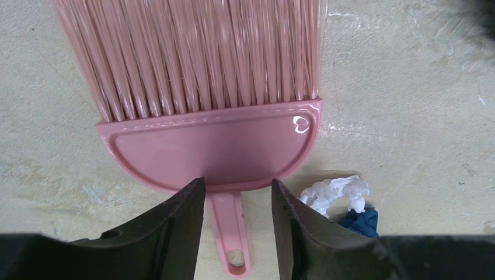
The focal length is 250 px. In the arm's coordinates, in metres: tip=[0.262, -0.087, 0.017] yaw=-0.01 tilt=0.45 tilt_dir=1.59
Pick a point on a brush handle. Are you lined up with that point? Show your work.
Brush handle: pixel (224, 202)
Where the gripper would land: (238, 178)
Error right in the picture ≈ -0.009 m
Error up in the picture ≈ -0.018 m
Picture right, in the arm's axes = (cos(yaw), sin(yaw)) = (cos(-0.01), sin(-0.01)) = (1.000, -0.010)
Picture up, in the arm's axes = (-sin(yaw), cos(yaw)) = (0.010, 1.000)
Move = error right × picture right + error up × picture up = -0.009 × (1.000, -0.010) + (-0.018) × (0.010, 1.000) = (-0.009, -0.018) m
New position = tip + move = (0.262, -0.087) + (-0.009, -0.018) = (0.253, -0.105) m
Length of the move = √((-0.009)² + (-0.018)²) = 0.02012 m
Lined up (within 0.02 m)? 0.02012 ≥ 0.02, so no
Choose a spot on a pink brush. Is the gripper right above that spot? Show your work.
Pink brush: pixel (186, 60)
Where the gripper would land: (238, 178)
Error right in the picture ≈ -0.026 m
Error up in the picture ≈ 0.068 m
Picture right, in the arm's axes = (cos(yaw), sin(yaw)) = (cos(-0.01), sin(-0.01)) = (1.000, -0.010)
Picture up, in the arm's axes = (-sin(yaw), cos(yaw)) = (0.010, 1.000)
Move = error right × picture right + error up × picture up = -0.026 × (1.000, -0.010) + 0.068 × (0.010, 1.000) = (-0.025, 0.068) m
New position = tip + move = (0.262, -0.087) + (-0.025, 0.068) = (0.237, -0.019) m
Length of the move = √((-0.025)² + 0.068²) = 0.072 m
Lined up (within 0.02 m)? 0.072 ≥ 0.02, so no
